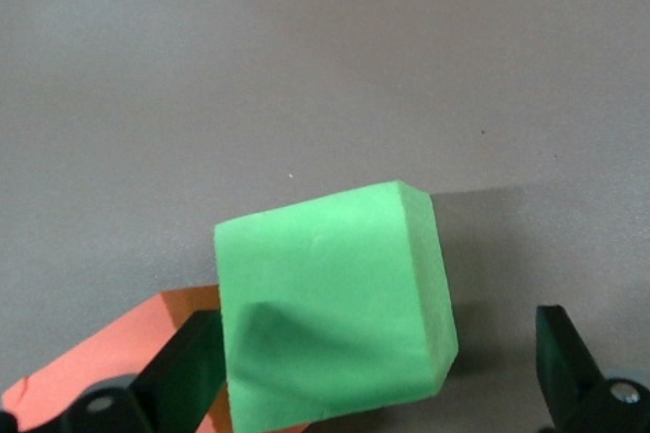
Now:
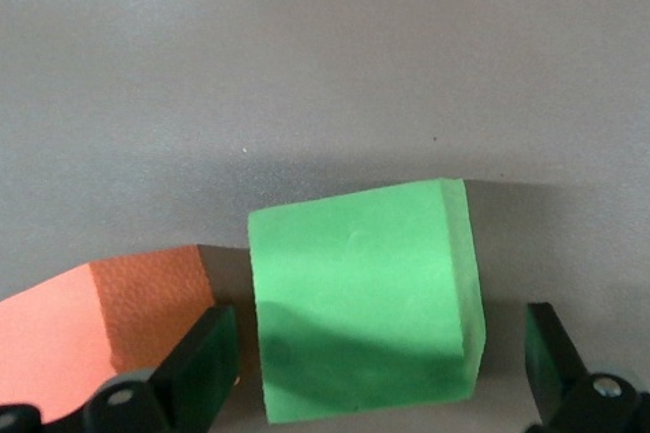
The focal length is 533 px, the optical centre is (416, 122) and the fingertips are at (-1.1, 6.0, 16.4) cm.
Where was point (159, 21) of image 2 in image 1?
[181, 62]
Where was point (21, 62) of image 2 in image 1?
[46, 127]
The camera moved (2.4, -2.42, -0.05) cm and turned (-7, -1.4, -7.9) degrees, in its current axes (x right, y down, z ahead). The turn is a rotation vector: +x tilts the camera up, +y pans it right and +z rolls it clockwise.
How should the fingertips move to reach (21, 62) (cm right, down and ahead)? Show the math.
In image 1: (46, 127)
Lens distortion: small
Corrected for the turn = (46, 127) rotated by (7, 1.4, 7.9) degrees = (68, 12)
Disparity in y = 12 - 62 = -50 px
Pixels from centre = 12 - 122 = -110 px
Depth = (focal length * move down - pixels from centre * move ahead) / disparity = (533 * (-2.42) - (-110) * (-0.05)) / (-50) = (-1289.86 - 5.5) / (-50) = -1295.36 / (-50) = 25.9 cm
Right of the camera ≈ -19.4 cm
Down from the camera ≈ -3.0 cm
From the fingertips = (right, down, depth) - fingertips = (-19.4, -3.0, 25.9) - (-1.1, 6.0, 16.4) = (-18.3, -9.0, 9.5) cm
Between the fingers? no
